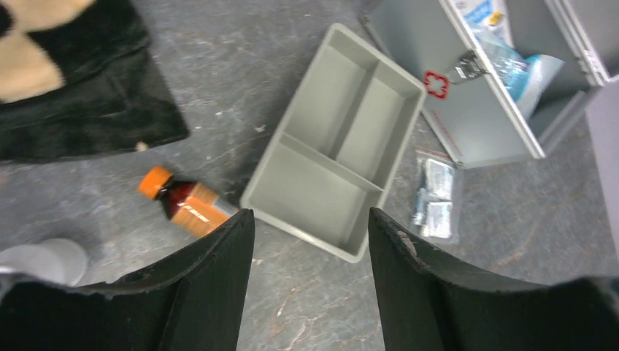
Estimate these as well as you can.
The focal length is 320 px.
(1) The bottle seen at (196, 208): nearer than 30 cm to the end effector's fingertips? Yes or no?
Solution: yes
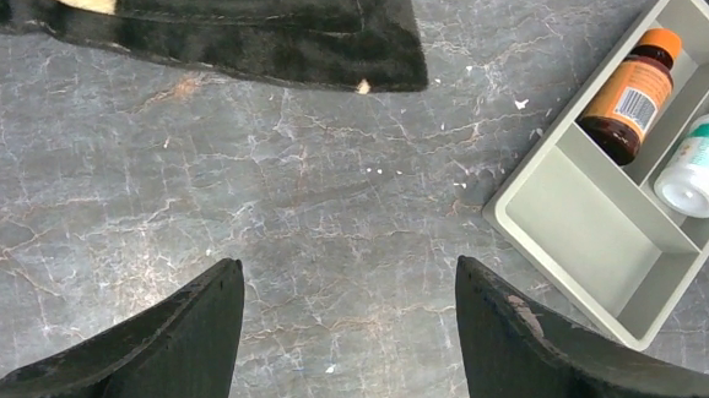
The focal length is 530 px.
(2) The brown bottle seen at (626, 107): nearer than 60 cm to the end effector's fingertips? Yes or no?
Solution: yes
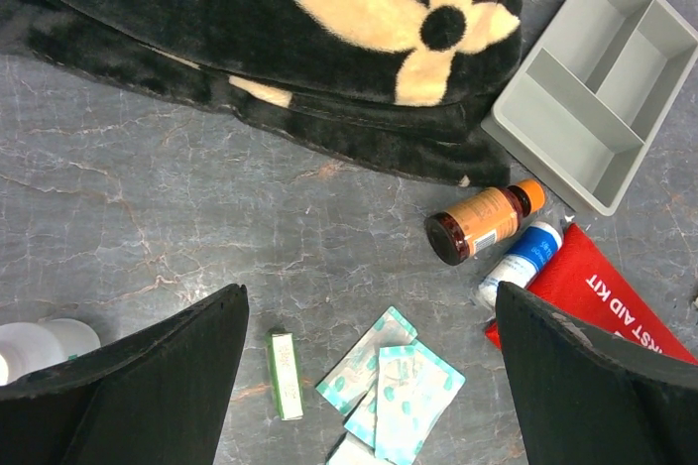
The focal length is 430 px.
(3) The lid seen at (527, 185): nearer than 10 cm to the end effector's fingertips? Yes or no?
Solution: no
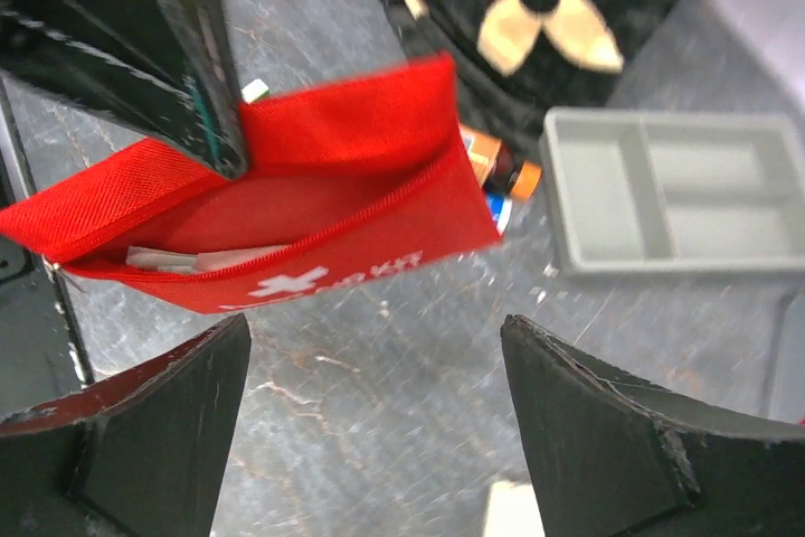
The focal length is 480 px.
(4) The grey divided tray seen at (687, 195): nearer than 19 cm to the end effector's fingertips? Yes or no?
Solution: no
